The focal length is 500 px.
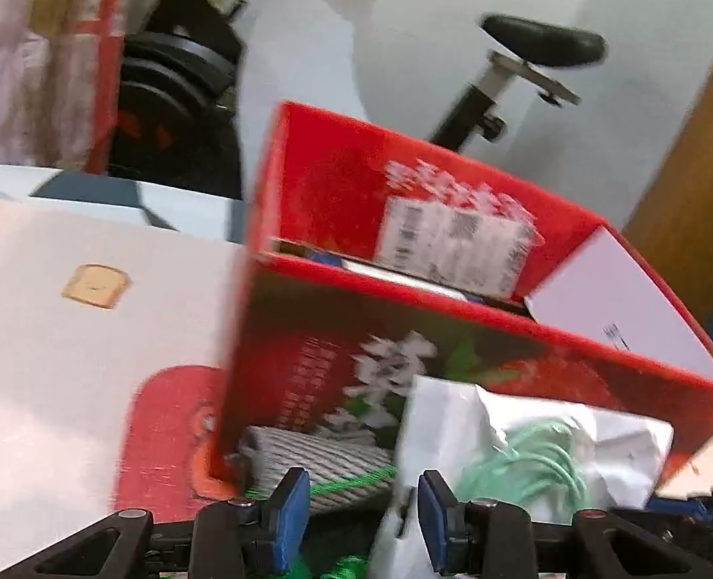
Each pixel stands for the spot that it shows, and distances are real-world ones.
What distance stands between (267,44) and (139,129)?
280 millimetres

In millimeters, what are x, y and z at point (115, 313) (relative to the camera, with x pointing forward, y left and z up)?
(296, 157, -12)

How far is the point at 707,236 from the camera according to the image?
72.4cm

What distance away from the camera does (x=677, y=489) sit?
34.0cm

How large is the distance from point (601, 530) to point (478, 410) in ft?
0.33

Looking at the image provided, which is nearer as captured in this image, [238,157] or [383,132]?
[383,132]

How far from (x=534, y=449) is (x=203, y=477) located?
6.20 inches

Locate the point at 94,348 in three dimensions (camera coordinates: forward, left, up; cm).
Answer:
(26.7, 15.7, -3.1)

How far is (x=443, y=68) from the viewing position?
44.25 inches

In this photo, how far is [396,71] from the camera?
1116mm

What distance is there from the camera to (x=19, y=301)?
0.27m

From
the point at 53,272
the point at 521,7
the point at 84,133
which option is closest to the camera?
the point at 53,272

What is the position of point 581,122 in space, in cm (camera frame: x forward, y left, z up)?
(97.7, -48.9, 38.5)

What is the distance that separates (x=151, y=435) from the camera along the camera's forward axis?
234 mm

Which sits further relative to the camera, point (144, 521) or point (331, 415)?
point (331, 415)

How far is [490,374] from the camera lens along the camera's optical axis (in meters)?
0.20

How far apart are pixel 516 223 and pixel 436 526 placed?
34.8cm

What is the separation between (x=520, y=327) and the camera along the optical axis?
18.6 cm

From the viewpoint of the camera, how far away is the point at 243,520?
95 mm

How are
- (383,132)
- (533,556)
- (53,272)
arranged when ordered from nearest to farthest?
1. (533,556)
2. (53,272)
3. (383,132)

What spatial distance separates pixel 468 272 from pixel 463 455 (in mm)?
276

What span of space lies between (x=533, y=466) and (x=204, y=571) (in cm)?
15.1
